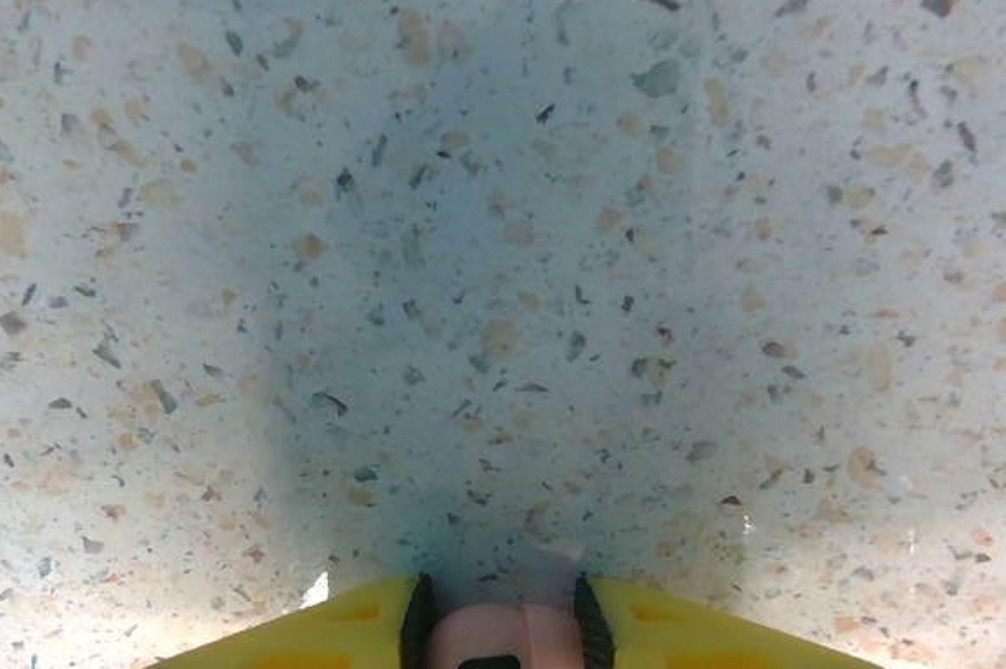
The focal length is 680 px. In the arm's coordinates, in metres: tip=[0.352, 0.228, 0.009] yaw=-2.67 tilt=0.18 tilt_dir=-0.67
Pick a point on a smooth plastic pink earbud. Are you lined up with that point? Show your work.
Smooth plastic pink earbud: pixel (496, 662)
Going straight down, the gripper lands at: (505, 610)
Error right in the picture ≈ 0.000 m
Error up in the picture ≈ 0.002 m
Picture right, in the arm's axes = (cos(yaw), sin(yaw)) = (cos(-2.67), sin(-2.67)) = (-0.891, -0.454)
Picture up, in the arm's axes = (-sin(yaw), cos(yaw)) = (0.454, -0.891)
Move = error right × picture right + error up × picture up = 0.000 × (-0.891, -0.454) + 0.002 × (0.454, -0.891) = (0.001, -0.002) m
New position = tip + move = (0.352, 0.228) + (0.001, -0.002) = (0.353, 0.226) m
Distance to move = √(0.001² + (-0.002)²) = 0.002 m
Lined up (within 0.02 m)? 0.002 < 0.02, so yes
